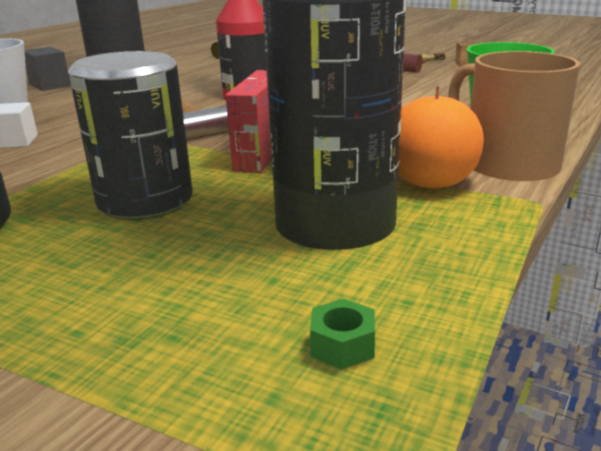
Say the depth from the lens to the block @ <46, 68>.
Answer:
31.7 in.
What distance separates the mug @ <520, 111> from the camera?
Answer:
18.4 in.
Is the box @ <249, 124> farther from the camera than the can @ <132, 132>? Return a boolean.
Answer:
True
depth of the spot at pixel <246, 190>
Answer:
19.4 in.
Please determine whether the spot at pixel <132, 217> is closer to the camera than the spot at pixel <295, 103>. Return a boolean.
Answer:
False
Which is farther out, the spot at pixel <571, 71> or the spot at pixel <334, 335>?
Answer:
The spot at pixel <571, 71>.
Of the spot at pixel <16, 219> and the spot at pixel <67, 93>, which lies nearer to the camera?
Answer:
The spot at pixel <16, 219>.
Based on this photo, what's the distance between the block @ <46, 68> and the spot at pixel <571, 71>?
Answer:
25.7 in.
